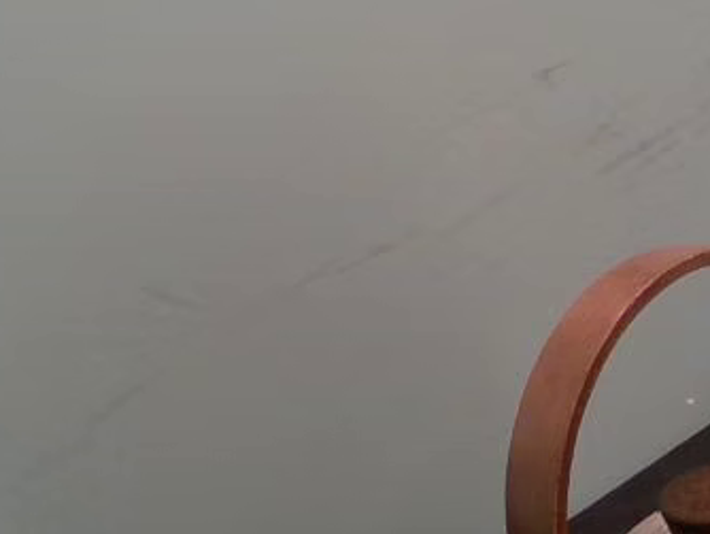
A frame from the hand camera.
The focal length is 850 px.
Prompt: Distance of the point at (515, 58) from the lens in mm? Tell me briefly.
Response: Estimated at 408 mm.

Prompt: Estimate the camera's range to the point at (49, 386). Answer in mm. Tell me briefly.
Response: 391 mm or so.

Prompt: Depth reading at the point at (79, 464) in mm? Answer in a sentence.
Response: It's roughly 399 mm from the lens.

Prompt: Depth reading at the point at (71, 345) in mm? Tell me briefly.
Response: 389 mm or so.

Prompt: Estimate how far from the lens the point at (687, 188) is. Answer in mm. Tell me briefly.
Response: Close to 442 mm.

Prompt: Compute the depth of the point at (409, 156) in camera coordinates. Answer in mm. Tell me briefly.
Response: Close to 404 mm.

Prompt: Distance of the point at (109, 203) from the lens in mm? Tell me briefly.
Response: Looks like 381 mm.

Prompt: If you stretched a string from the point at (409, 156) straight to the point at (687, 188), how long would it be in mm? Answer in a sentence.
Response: I get 158 mm.

